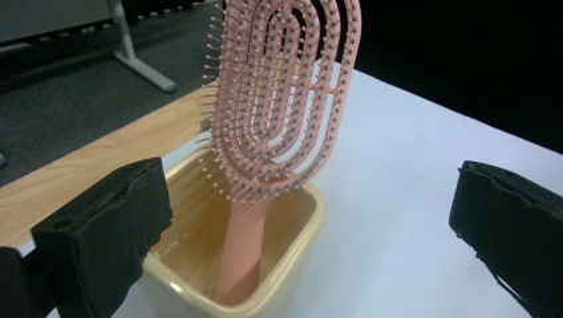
Can you tell how far the point at <432, 229> is from the camera? I'd estimate 28.2 cm.
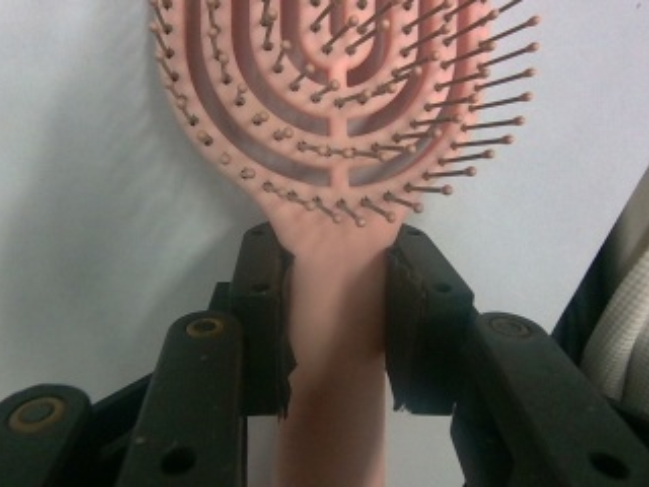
Can you tell how far the point at <112, 451> is from the camera? I'd estimate 5.9 cm.
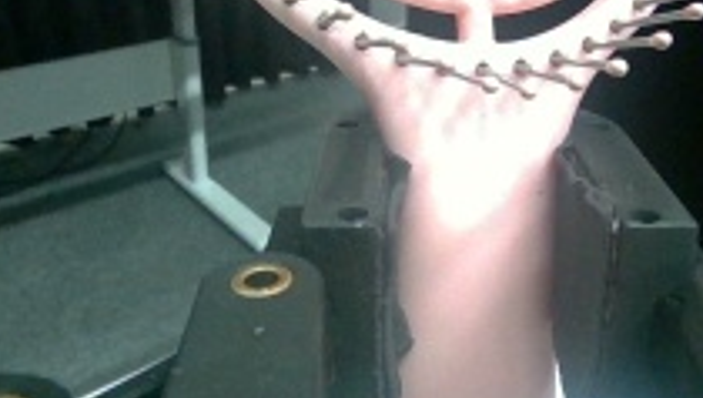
Can you tell how far the point at <406, 215> is from the camera? I'd estimate 9.4 cm.
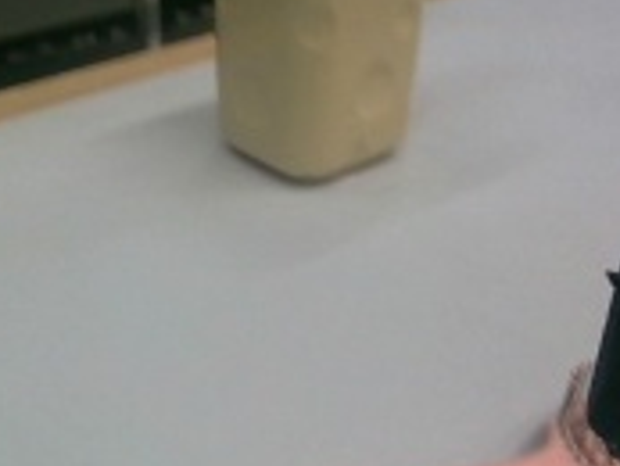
Can you tell how far the point at <410, 166> is from the camera? I'd estimate 43.7 cm.
